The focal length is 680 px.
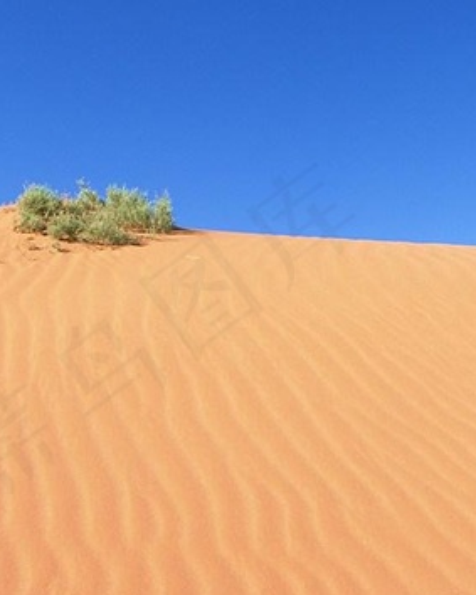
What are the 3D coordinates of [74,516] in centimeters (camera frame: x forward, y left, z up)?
(383, 94, -125)

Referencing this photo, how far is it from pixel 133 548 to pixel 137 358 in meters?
1.98

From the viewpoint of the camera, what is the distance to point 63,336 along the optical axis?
5698 mm

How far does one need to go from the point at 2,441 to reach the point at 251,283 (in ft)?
11.0

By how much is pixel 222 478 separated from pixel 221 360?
1.39m

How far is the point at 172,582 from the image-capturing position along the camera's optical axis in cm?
343

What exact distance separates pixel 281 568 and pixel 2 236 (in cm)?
600

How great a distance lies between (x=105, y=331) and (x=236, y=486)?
2137 mm

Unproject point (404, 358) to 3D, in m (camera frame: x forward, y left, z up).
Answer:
(5.81, -1.32, -0.50)

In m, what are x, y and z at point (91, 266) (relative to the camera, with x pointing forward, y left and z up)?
(7.24, 1.61, 0.33)

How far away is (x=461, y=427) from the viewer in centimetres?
493

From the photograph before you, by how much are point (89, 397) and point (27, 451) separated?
27.2 inches

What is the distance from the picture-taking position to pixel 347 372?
5484 millimetres

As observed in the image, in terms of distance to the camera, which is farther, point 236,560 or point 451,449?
point 451,449

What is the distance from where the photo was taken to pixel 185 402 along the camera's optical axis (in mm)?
4916

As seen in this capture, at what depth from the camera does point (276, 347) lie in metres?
5.77

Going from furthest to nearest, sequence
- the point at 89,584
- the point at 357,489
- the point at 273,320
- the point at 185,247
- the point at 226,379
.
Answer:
the point at 185,247
the point at 273,320
the point at 226,379
the point at 357,489
the point at 89,584

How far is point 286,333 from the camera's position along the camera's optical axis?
6018 millimetres

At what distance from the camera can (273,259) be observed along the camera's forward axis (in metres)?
8.03

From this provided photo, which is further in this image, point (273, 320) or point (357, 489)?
point (273, 320)

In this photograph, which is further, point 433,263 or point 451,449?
point 433,263

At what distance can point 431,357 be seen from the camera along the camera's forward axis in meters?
5.88

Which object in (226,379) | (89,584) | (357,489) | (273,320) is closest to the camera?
(89,584)
